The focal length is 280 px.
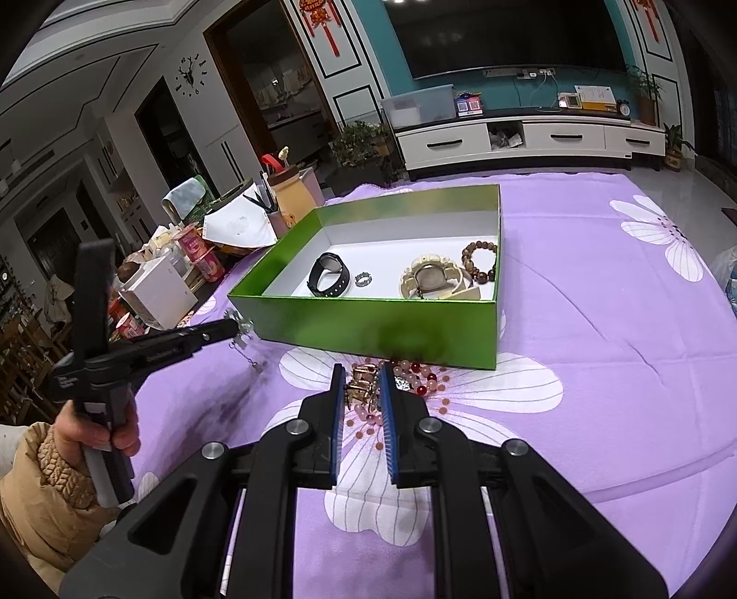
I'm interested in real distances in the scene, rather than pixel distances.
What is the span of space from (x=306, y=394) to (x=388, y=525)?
0.468 ft

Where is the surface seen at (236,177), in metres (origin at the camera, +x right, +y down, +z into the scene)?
(-1.379, -1.317, 2.631)

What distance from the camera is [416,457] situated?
0.07m

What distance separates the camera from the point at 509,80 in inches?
52.34

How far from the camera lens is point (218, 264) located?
1.805 ft

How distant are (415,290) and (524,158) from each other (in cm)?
176.1

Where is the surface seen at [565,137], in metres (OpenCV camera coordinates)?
(1.259, -1.016, 1.224)

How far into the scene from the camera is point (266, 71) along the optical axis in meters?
2.99

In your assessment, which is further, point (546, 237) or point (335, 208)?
point (335, 208)

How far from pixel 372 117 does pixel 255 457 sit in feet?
7.53

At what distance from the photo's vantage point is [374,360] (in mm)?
256

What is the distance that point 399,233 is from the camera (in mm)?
391

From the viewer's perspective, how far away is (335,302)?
0.22 metres

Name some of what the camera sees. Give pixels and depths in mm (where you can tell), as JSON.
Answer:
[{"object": "brown bead bracelet", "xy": [482, 261]}, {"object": "cloth", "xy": [576, 323], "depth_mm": 201}, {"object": "box", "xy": [369, 332], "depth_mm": 231}, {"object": "cream watch", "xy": [431, 277], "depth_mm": 284}, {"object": "black watch", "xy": [328, 275]}]

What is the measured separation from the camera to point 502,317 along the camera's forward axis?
0.24 metres

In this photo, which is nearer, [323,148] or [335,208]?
[335,208]

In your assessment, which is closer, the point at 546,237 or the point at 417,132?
the point at 546,237

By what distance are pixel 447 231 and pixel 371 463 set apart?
0.29 metres
